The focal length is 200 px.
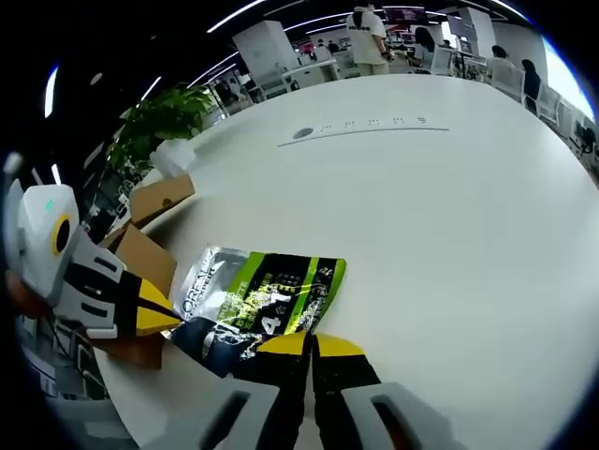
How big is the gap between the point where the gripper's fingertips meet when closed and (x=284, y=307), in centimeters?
3.1

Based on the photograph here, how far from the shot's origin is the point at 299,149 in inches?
11.34

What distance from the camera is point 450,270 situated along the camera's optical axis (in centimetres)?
11.5

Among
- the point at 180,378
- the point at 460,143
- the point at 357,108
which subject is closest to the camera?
the point at 180,378

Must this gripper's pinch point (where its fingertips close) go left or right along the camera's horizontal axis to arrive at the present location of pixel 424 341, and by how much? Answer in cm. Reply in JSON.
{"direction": "right", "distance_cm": 6.0}

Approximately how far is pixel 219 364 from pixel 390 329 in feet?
0.411

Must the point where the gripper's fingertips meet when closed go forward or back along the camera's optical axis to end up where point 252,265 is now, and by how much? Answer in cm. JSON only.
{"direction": "forward", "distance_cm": 4.2}

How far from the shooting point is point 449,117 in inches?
8.97

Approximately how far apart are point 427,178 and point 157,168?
28.11 inches

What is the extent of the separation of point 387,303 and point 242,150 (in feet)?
1.350

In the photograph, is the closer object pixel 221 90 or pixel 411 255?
pixel 411 255

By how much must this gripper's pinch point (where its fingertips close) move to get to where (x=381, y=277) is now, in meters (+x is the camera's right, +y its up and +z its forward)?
(0.040, 0.030, 0.005)

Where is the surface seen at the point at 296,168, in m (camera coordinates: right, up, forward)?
(-0.018, 0.100, 0.255)

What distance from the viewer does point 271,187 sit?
24.7 centimetres

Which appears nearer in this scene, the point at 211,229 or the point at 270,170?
the point at 211,229

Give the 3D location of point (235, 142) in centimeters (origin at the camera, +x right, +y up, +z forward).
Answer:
(-19.9, 26.4, 45.5)

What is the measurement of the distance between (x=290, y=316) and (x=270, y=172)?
212 mm

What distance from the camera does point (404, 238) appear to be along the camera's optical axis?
0.143 meters

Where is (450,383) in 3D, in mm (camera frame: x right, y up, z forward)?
(85, -86, 73)

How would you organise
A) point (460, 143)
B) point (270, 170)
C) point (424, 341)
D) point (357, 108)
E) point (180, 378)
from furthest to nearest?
point (357, 108), point (270, 170), point (460, 143), point (180, 378), point (424, 341)

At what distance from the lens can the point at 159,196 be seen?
215 mm

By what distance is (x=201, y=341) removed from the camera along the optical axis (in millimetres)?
131

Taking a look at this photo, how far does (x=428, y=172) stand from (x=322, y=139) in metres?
0.179

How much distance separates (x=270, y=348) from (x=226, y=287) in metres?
0.093

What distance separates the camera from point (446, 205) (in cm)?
14.4

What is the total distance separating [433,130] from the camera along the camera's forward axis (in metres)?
0.216

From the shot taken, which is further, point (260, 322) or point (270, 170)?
point (270, 170)
